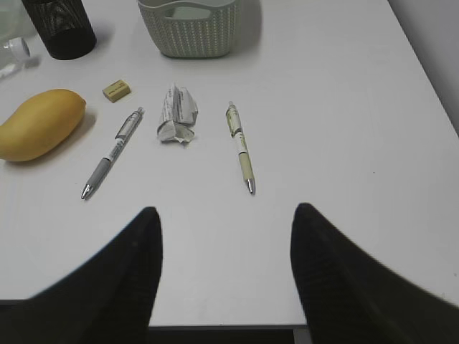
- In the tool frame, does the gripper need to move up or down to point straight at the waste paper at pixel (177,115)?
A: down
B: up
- A
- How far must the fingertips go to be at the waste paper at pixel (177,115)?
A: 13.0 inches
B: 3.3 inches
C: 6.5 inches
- A
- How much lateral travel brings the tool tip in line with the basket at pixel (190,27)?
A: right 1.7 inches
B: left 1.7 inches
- B
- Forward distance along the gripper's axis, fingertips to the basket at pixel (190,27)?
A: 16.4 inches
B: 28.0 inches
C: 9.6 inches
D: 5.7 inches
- A
